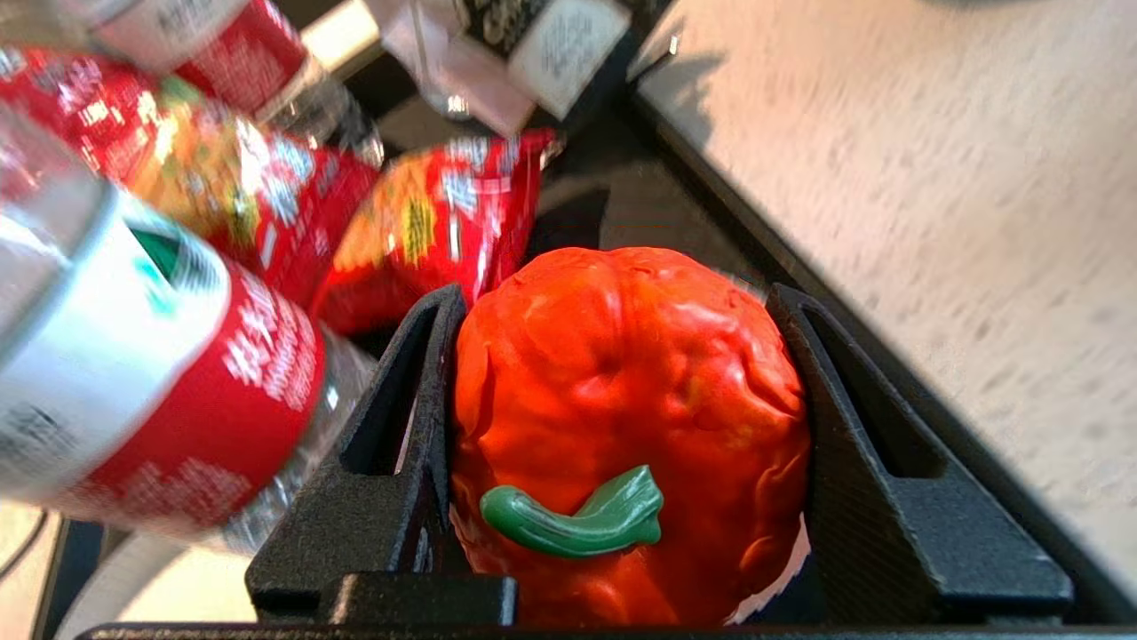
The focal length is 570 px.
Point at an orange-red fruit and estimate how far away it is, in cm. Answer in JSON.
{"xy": [623, 391], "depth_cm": 8.3}
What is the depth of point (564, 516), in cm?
7.8
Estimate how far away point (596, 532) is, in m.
0.08
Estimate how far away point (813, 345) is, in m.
0.09
